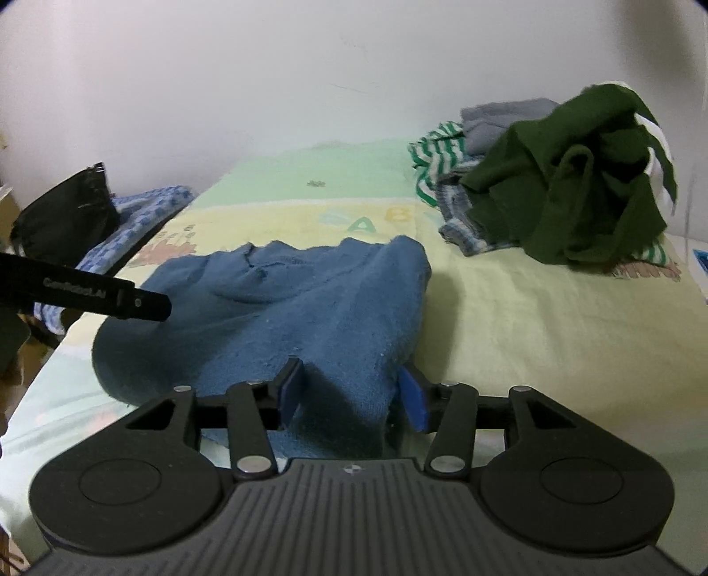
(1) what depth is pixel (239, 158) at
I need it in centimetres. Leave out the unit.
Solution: 69.2
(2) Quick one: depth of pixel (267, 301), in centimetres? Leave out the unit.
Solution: 19.7
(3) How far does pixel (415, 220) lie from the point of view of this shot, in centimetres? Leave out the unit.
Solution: 38.6
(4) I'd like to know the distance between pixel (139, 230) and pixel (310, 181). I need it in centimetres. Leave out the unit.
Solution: 37.5
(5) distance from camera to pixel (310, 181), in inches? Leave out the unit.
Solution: 20.4
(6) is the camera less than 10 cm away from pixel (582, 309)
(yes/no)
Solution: No
